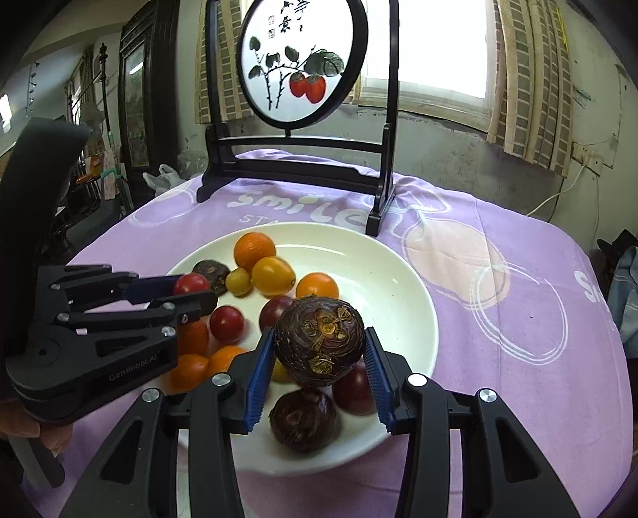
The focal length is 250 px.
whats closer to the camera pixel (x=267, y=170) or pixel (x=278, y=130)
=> Pixel (x=267, y=170), it seems.
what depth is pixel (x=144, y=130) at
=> It's 100.3 centimeters away.
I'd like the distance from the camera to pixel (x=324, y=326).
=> It's about 10.6 centimeters away.
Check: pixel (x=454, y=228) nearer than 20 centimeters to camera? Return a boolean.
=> False
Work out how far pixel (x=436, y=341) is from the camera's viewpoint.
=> 15.5 centimeters or so.
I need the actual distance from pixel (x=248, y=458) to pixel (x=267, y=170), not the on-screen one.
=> Somewhere around 43.6 centimeters.
